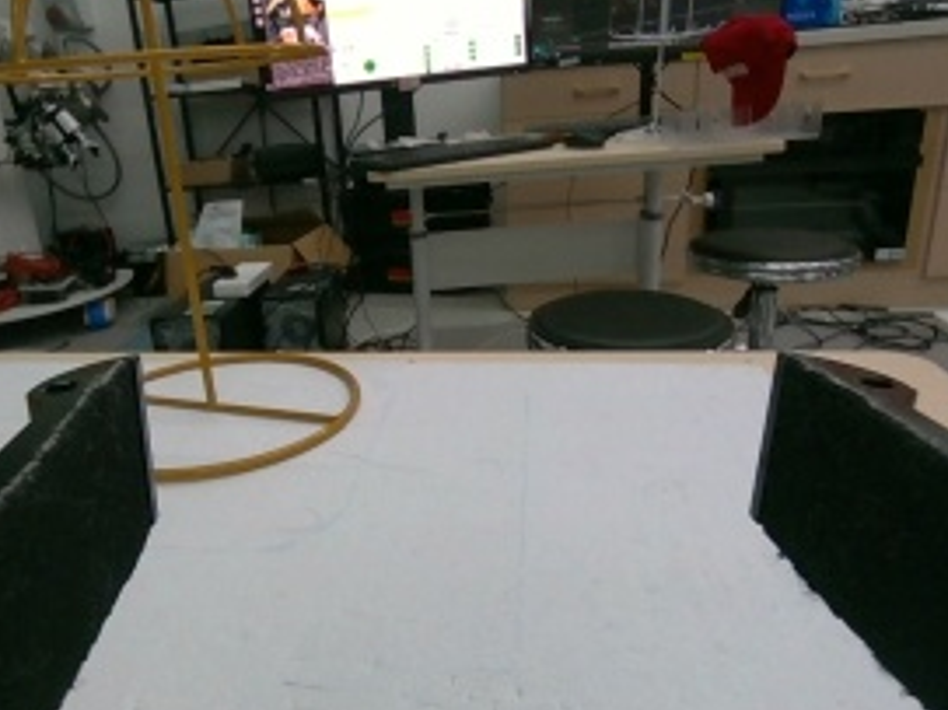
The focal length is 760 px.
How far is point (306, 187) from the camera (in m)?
3.143
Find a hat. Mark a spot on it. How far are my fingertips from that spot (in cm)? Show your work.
Where the fingertips would meet: pixel (434, 410), depth: about 11.2 cm
Hat: pixel (753, 43), depth: about 137.7 cm
Ahead = object depth - fingertip depth = 137.7 - 11.2 = 126.5 cm
Right of the fingertips: about 68.4 cm
Down from the fingertips: about -59.4 cm
Total distance = sqrt(ahead^2 + right^2 + down^2) = sqrt(126.5^2 + 68.4^2 + (-59.4)^2) = 155.6 cm
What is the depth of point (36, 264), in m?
2.814
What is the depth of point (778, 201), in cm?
245.8
